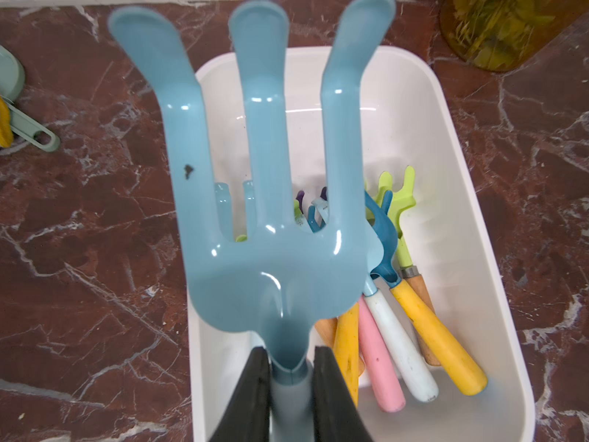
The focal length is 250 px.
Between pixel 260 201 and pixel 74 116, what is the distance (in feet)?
1.093

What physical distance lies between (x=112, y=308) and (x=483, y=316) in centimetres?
34.4

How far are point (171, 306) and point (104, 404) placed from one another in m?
0.094

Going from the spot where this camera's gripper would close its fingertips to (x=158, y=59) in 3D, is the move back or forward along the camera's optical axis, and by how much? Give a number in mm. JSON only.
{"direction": "back", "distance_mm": 28}

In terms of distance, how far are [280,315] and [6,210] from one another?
34.2cm

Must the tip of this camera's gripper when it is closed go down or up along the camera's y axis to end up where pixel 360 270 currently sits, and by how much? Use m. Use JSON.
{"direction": "up", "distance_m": 0.033}

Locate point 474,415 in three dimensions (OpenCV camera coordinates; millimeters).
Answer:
(151, 152, 209)

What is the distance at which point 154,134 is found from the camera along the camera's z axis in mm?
288

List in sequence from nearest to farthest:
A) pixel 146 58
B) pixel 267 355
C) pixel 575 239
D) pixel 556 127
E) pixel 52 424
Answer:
pixel 146 58
pixel 267 355
pixel 52 424
pixel 575 239
pixel 556 127

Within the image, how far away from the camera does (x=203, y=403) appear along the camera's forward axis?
168mm

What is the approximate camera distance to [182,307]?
0.812 ft

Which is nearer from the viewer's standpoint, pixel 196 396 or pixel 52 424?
pixel 196 396

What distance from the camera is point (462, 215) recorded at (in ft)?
0.755

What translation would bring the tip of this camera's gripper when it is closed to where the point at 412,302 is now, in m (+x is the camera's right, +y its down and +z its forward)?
(0.108, 0.019, 0.131)

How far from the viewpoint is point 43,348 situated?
22.9 centimetres

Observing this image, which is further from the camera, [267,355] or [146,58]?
[267,355]

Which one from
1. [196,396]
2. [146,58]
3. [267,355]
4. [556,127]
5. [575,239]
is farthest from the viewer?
[556,127]

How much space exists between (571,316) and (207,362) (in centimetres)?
38.9

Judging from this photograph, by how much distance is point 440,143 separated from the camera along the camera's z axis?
0.802 feet

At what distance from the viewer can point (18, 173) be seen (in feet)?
0.868

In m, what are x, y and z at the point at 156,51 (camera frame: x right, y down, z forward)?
(-0.037, -0.043, 0.066)

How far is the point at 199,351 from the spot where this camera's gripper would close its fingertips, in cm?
11.0

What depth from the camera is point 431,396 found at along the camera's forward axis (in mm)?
222

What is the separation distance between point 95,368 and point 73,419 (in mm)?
40

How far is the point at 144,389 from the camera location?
0.229m

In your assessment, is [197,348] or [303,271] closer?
[303,271]

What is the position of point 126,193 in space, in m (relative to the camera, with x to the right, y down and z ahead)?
(-0.184, -0.028, 0.269)
